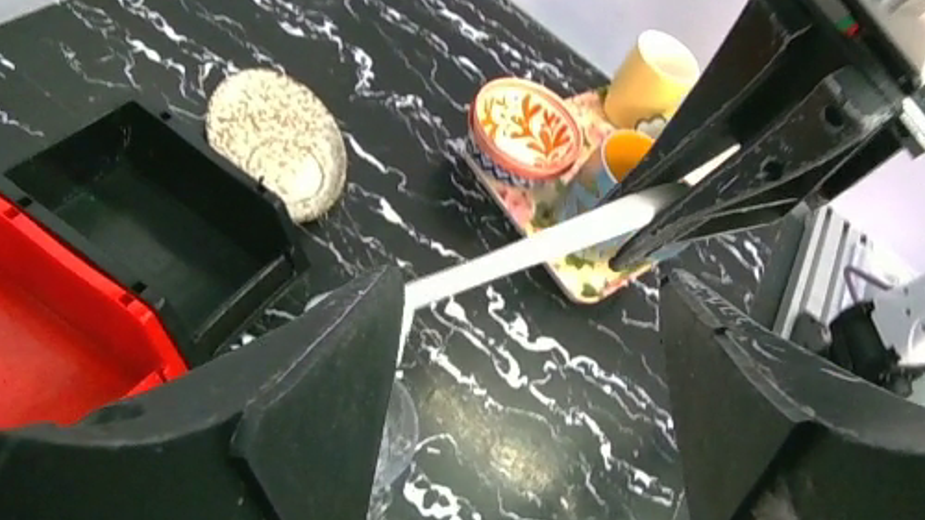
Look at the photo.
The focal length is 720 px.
How much does the tray seen at 132,191 measure along its longest side?
a. 32.3 centimetres
b. 17.6 centimetres
c. 59.4 centimetres
=> b
